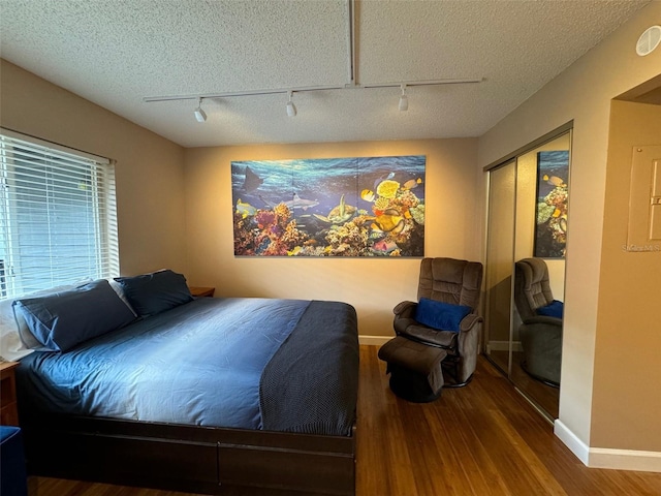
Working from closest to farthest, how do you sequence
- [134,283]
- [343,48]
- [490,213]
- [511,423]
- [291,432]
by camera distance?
[291,432] → [343,48] → [511,423] → [134,283] → [490,213]

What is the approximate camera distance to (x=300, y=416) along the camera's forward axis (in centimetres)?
133

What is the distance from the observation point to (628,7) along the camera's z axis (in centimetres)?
133

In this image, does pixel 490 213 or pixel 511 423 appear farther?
pixel 490 213

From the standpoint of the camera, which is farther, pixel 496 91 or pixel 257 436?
pixel 496 91

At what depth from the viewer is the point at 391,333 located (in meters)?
3.39

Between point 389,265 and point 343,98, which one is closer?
point 343,98

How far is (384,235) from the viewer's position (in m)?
3.27

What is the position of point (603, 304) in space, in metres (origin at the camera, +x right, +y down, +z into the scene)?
(1.63, 0.34, 1.56)

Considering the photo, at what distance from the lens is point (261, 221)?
11.2 ft

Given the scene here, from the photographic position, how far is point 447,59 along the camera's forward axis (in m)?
1.74

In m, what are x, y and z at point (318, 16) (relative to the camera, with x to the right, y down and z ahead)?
(-0.06, -1.24, 1.40)

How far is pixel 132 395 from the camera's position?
1.44m

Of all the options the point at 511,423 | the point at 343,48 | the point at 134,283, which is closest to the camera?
the point at 343,48

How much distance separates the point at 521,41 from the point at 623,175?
3.23 ft

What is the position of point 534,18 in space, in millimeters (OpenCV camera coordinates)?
(1092, -1230, 1404)

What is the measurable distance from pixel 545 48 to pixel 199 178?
362cm

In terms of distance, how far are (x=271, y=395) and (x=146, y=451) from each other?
801 millimetres

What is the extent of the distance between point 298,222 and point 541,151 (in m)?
2.50

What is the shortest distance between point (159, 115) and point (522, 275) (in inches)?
147

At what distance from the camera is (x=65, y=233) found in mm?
2158

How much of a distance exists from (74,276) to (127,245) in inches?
20.2

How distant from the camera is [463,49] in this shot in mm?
1640
